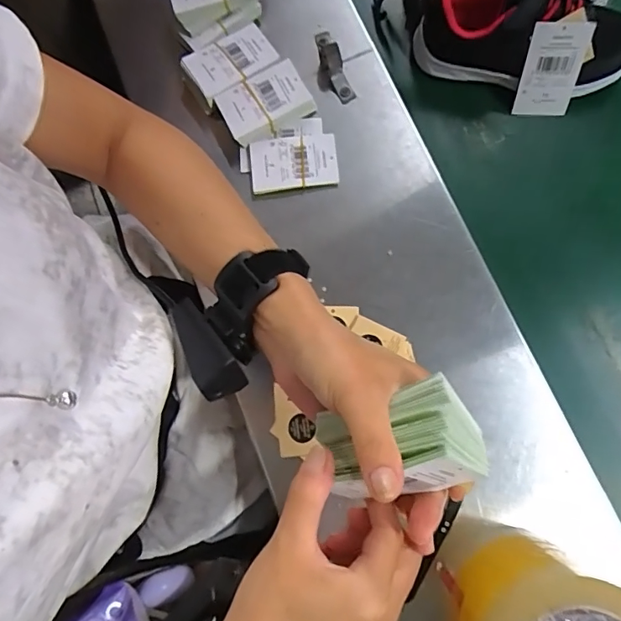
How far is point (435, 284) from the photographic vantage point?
1.342 ft

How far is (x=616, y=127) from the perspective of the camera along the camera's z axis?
0.43 meters

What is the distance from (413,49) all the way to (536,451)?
383 millimetres

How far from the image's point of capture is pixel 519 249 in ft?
1.48

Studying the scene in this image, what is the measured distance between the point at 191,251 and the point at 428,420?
0.19 metres

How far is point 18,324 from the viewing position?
0.22 m

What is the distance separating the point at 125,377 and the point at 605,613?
0.30 m

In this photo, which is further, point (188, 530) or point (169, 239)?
point (188, 530)

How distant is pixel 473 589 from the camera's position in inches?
12.19

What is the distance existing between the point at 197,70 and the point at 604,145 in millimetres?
380

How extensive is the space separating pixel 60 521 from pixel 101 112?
24.4cm

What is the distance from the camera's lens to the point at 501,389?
0.38 metres

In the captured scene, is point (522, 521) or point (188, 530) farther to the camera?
point (188, 530)

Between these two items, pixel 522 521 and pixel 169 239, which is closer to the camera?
pixel 169 239

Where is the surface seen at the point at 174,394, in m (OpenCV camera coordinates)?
(-0.107, 0.067, 0.374)

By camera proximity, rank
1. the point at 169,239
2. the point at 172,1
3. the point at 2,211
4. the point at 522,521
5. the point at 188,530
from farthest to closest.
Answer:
the point at 172,1, the point at 188,530, the point at 522,521, the point at 169,239, the point at 2,211

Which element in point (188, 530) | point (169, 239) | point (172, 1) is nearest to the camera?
point (169, 239)

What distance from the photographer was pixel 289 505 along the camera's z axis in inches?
9.39

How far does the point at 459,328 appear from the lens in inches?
15.51

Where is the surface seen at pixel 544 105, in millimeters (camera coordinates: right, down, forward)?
(217, -190, 440)

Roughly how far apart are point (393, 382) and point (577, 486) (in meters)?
0.22

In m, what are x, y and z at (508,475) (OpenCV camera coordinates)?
(0.156, 0.129, 0.372)

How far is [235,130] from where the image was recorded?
0.43m
